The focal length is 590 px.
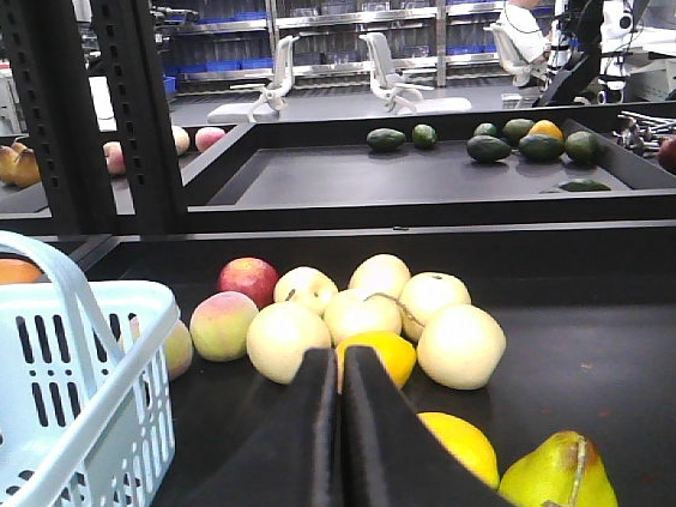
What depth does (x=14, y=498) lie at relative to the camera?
278mm

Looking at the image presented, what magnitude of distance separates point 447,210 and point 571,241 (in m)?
0.19

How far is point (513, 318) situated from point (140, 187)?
53.4 cm

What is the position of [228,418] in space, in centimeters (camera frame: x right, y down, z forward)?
(-10.5, 15.8, 57.1)

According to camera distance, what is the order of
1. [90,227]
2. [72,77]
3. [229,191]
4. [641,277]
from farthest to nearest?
[229,191]
[90,227]
[72,77]
[641,277]

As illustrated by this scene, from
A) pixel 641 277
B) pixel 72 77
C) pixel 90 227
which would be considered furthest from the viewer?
pixel 90 227

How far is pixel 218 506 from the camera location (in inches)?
2.57

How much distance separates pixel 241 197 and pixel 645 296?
2.515 ft

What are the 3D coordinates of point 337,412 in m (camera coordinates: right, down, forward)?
(0.000, 0.028, 0.105)

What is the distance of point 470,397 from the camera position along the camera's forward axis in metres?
0.57

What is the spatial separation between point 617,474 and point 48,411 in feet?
1.58

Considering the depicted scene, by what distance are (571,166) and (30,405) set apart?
111.9cm

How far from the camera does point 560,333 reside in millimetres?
665

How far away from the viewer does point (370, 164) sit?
1385 millimetres

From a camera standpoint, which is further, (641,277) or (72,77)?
(72,77)

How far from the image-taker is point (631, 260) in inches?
30.51

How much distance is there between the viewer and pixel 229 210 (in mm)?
917

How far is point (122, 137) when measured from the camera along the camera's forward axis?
32.10 inches

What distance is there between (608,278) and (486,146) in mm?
594

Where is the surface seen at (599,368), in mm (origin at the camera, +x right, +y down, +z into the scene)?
(262, 115, 601)

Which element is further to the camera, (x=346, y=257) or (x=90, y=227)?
(x=90, y=227)

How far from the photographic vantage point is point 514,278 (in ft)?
2.62

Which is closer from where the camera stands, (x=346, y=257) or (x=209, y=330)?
(x=209, y=330)
